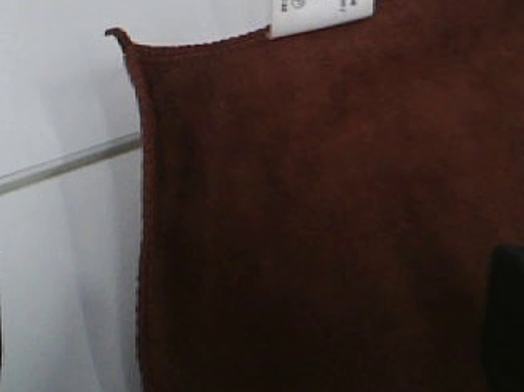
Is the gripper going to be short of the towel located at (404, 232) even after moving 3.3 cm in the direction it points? yes
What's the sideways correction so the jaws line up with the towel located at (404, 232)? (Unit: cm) right by 4.0
